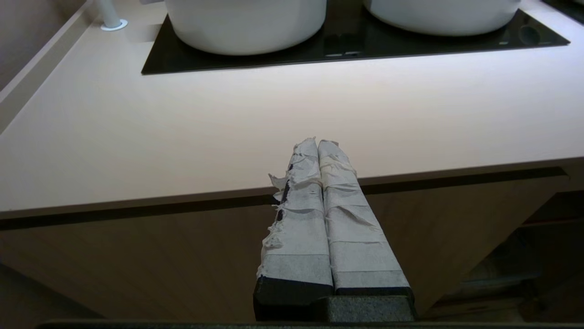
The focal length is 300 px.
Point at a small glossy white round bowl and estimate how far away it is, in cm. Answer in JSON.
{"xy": [224, 26], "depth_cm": 50.3}
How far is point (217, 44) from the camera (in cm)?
53.1
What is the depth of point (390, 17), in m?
0.605
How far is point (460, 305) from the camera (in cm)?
102.3
